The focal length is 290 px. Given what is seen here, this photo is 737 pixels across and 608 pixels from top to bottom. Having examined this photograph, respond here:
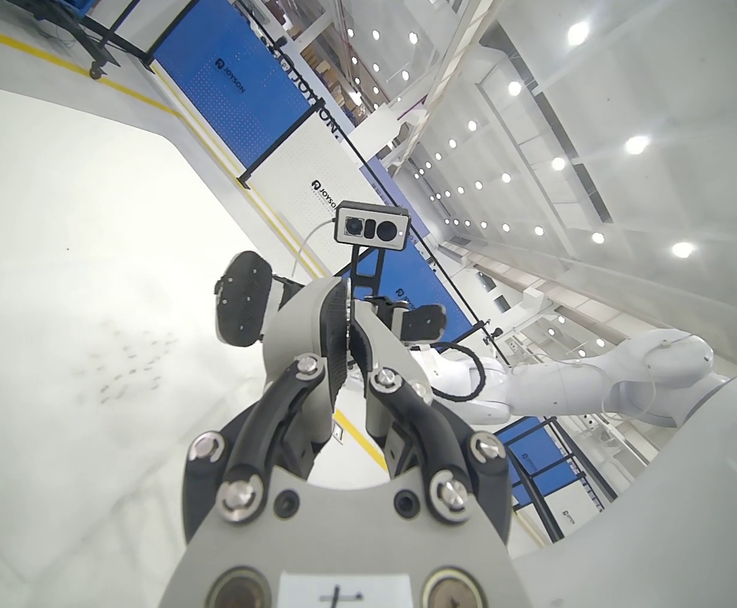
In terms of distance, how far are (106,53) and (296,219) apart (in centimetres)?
197.8

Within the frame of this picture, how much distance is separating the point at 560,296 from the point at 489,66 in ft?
15.17

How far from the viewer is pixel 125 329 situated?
0.26 m

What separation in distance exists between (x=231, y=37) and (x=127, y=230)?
3412mm

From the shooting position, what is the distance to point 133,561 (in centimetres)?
16.9

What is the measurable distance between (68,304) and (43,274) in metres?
0.03

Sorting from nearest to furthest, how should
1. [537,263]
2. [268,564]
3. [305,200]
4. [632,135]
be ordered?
[268,564]
[305,200]
[632,135]
[537,263]

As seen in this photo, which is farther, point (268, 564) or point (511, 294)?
point (511, 294)

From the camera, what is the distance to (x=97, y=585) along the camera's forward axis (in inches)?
5.69

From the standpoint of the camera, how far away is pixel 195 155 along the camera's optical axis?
2.40 meters

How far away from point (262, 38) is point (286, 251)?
6.559ft

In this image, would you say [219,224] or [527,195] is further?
[527,195]

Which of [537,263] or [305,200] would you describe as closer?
[305,200]

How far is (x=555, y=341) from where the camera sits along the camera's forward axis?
641.4cm

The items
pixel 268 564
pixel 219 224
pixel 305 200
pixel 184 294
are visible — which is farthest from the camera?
pixel 305 200

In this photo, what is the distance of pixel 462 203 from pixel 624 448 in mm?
5987

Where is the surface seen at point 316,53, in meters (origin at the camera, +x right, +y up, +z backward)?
(-1.141, 5.517, -6.030)

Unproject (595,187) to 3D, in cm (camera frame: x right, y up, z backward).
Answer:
(364.4, 186.9, -455.4)

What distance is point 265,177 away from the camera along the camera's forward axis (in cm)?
295.9

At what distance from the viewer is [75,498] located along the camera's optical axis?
0.16m

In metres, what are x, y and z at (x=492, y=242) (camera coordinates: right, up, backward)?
(3.115, 1.546, -7.305)

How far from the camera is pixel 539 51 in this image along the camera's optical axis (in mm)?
3694

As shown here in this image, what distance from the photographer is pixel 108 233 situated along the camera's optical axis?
305 mm
